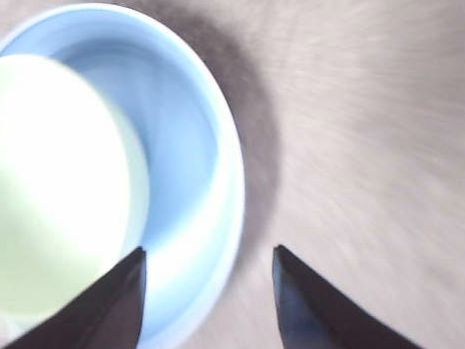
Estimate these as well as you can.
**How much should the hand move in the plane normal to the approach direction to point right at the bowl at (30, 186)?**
left by 10.5 centimetres, down by 4.3 centimetres

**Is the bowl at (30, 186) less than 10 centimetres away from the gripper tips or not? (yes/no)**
no

